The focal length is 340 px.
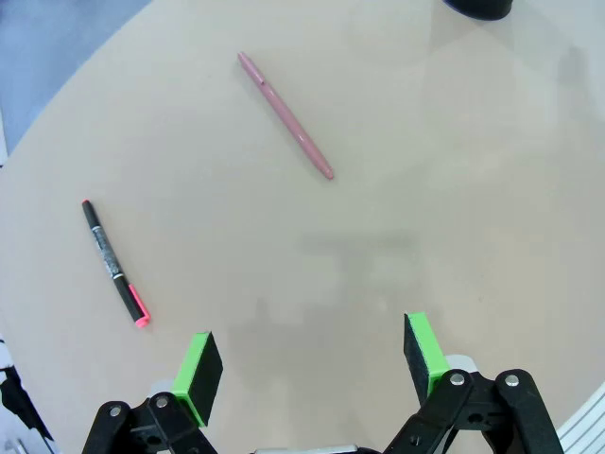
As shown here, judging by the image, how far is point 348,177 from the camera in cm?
25.3

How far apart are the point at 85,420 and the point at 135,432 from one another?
0.944 feet

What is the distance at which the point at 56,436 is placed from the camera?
0.279 metres

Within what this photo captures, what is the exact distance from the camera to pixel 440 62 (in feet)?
0.816

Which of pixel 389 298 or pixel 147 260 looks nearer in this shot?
pixel 389 298

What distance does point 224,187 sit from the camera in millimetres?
268

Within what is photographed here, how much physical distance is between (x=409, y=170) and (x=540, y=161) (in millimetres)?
115

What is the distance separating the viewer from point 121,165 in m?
0.289

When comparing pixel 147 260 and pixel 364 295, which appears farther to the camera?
pixel 147 260

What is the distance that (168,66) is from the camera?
0.958 ft

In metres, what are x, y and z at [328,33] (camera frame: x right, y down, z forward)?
(0.022, -0.179, 0.267)

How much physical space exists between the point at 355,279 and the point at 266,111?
15.3 cm

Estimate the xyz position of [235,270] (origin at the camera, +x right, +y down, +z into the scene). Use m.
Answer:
(-0.052, 0.027, 0.260)

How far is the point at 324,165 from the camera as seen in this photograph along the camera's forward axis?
0.255m

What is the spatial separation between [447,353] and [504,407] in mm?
155

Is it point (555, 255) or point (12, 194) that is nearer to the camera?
point (555, 255)

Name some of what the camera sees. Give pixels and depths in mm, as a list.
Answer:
- black marker [114,264]: 272 mm

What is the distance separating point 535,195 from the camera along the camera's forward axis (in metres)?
0.227
